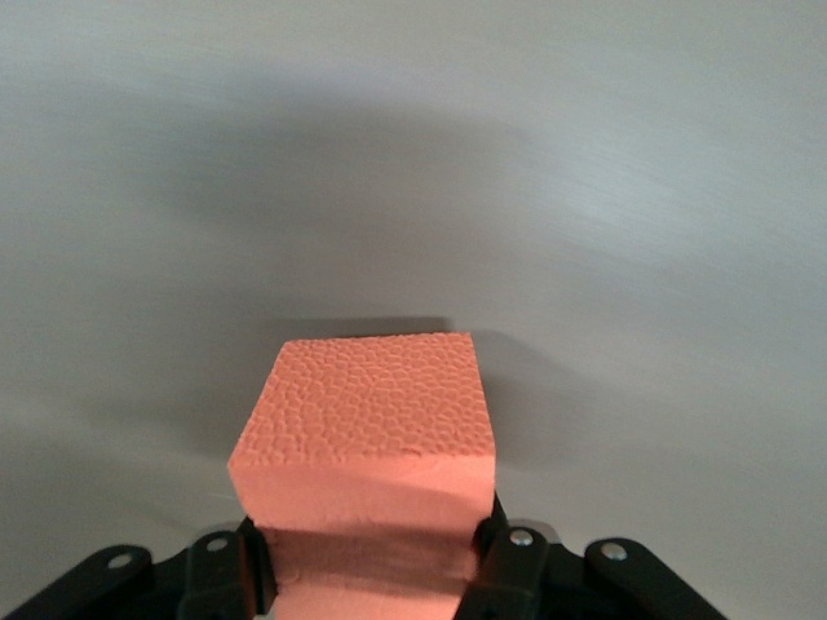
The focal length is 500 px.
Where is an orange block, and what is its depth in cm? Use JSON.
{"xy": [363, 457], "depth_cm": 10.8}
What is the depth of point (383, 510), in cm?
11.4
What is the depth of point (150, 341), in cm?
18.5
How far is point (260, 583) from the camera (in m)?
0.123
